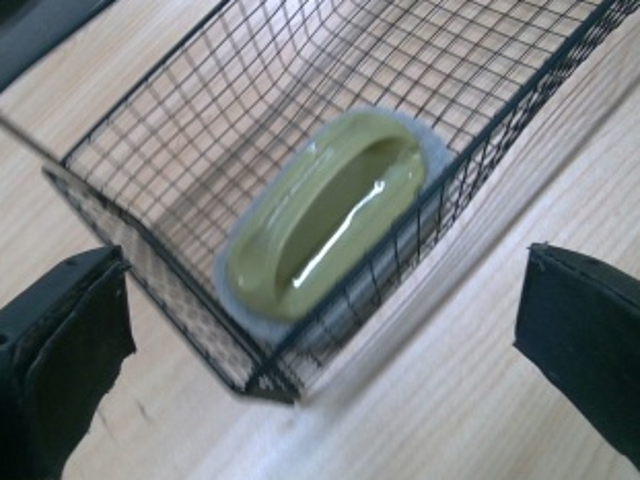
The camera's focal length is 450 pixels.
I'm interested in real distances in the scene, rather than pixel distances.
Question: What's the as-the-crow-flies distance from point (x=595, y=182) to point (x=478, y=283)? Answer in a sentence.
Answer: The direct distance between point (x=595, y=182) and point (x=478, y=283) works out to 3.0 inches.

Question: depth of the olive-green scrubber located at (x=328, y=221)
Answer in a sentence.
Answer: Relative to the camera, the olive-green scrubber located at (x=328, y=221) sits at a depth of 8.0 inches.

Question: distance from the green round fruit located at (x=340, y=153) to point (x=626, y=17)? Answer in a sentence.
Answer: I can't spot any green round fruit.

